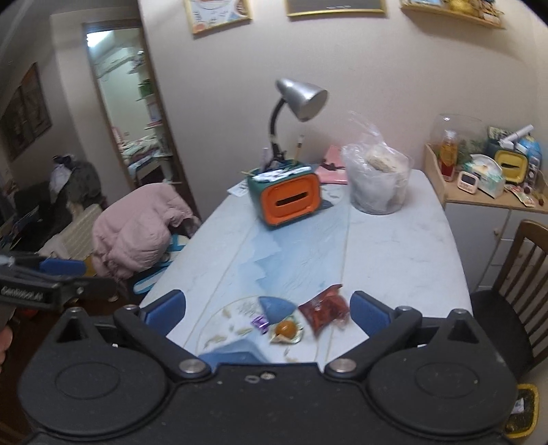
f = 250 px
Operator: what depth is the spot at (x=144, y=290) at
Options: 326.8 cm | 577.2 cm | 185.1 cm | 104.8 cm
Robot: 104.8 cm
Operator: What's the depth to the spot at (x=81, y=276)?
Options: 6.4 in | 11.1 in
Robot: 6.4 in
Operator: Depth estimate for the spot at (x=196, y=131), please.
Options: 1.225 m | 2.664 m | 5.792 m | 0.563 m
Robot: 1.225 m
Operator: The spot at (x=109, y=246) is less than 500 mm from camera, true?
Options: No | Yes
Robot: No
